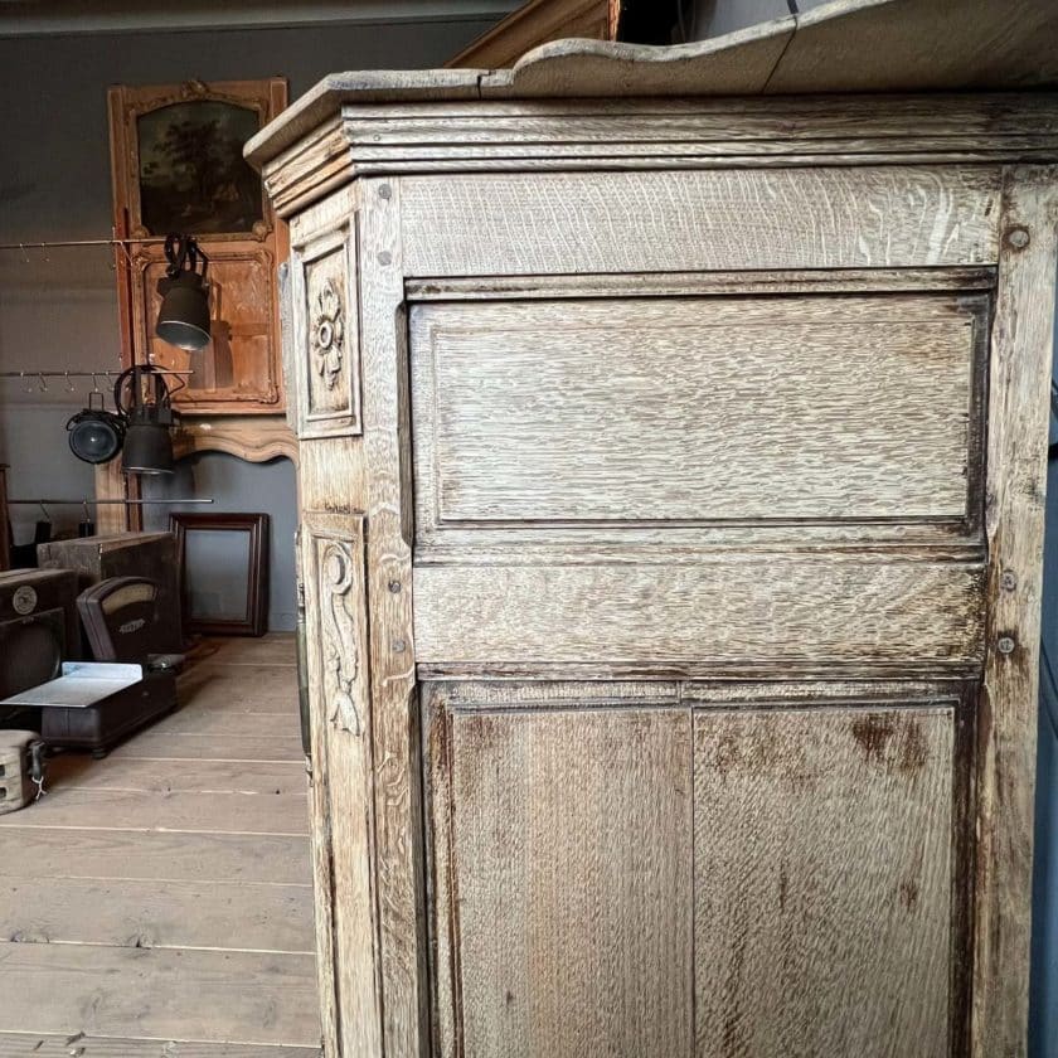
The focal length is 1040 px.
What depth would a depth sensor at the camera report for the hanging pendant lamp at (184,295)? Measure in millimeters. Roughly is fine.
2705mm
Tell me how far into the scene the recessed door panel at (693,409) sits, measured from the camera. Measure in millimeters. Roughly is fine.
952mm
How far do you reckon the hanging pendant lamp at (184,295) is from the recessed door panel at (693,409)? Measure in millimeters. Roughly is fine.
2101mm
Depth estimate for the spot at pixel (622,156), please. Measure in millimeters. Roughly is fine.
934mm
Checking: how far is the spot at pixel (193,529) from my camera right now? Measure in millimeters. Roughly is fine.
3168mm
